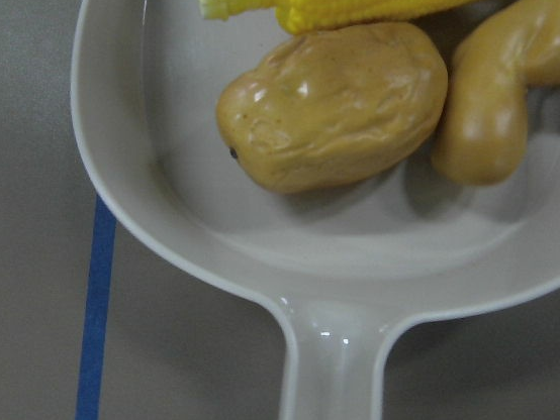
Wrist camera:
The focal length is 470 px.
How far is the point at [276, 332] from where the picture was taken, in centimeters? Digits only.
20.7
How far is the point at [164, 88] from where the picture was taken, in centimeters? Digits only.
21.3
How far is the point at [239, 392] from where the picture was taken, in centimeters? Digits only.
20.4
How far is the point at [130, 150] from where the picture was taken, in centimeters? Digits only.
19.7
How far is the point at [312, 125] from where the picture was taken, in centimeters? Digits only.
15.9
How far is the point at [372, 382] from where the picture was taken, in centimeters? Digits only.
14.5
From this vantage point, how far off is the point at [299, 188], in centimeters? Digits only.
17.3
